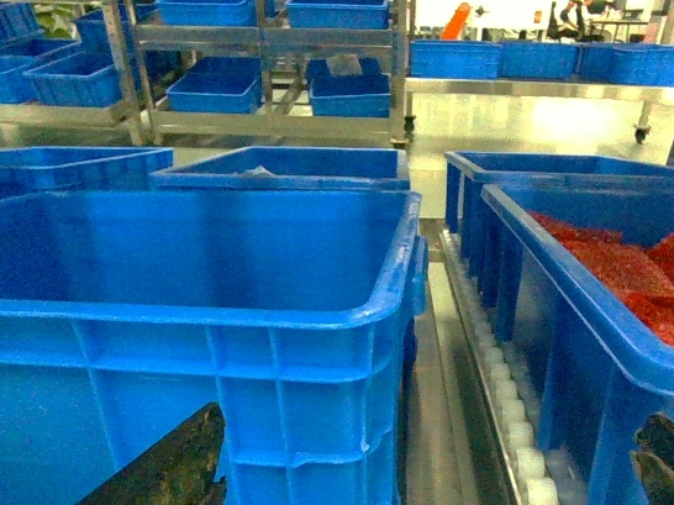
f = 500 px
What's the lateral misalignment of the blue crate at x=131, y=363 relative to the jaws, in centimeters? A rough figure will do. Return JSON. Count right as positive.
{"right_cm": -12}
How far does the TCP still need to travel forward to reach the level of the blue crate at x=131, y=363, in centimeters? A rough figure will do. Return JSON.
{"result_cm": 10}
